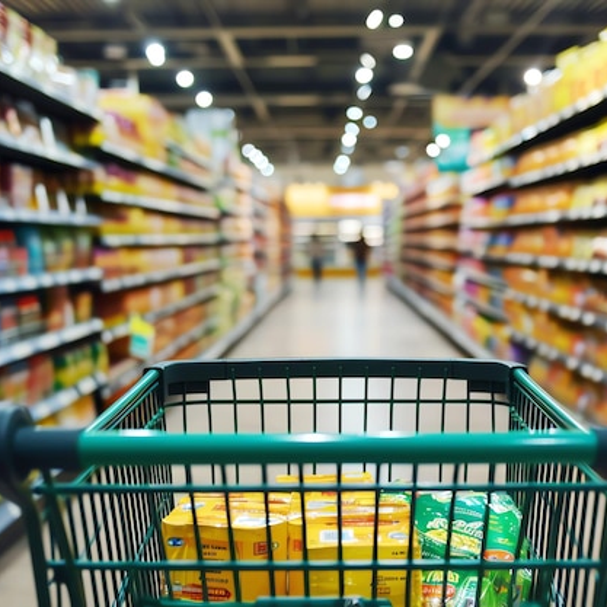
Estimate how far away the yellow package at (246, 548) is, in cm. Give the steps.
Edge pixels: (164, 546), (287, 546)
Physical size ≈ 19.8 cm
Apparent size = 287 - 164 = 123 px
Focal length ≈ 560 px
Depth = focal length * physical size / apparent size = 560 * 19.8 / 123 = 90.1 cm
